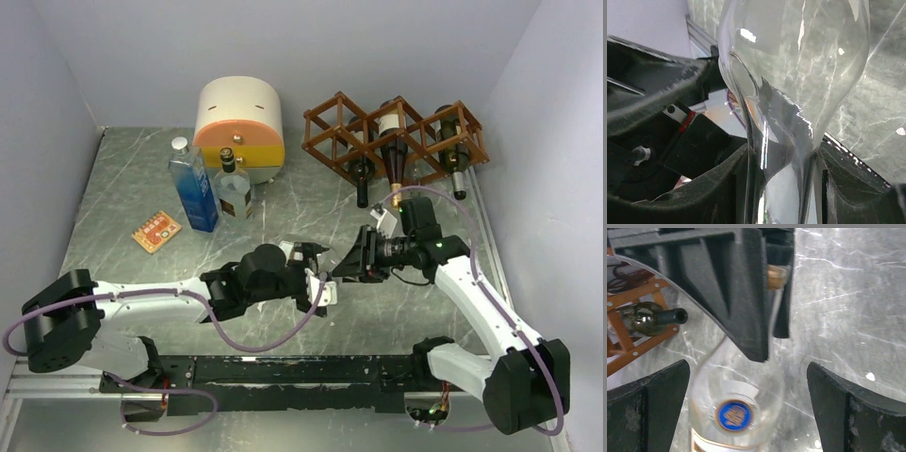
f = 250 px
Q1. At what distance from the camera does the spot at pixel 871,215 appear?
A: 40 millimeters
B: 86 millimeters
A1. A

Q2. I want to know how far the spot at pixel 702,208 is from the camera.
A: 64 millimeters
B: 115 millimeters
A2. A

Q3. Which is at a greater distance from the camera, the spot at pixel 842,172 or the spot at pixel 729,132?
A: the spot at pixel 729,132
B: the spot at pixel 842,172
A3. A

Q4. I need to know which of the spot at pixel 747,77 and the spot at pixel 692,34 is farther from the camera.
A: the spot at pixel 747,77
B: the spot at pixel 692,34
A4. B

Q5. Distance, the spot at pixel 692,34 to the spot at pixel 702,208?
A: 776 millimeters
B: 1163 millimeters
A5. A

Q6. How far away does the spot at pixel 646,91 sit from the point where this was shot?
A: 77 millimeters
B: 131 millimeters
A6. B

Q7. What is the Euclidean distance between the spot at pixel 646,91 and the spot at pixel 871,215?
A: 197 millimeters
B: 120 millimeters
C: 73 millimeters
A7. B

